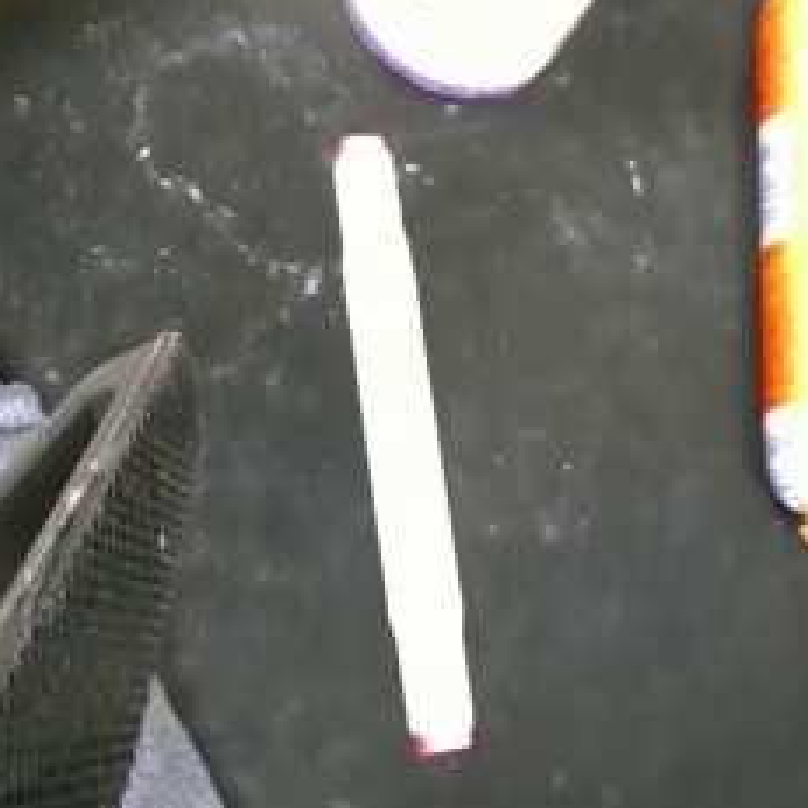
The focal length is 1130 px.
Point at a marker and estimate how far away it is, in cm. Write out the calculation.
Location: (400, 442)
Edges: (361, 139), (444, 752)
Span in pixels = sqrt((444 - 361)**2 + (752 - 139)**2) = 619 px
Real span ~ 15.5 cm
Distance = focal length * real span / span in pixels = 1130 * 15.5 / 619 = 28.3 cm
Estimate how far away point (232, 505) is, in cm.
26.3
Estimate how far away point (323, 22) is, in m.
0.308
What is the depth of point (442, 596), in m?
0.264
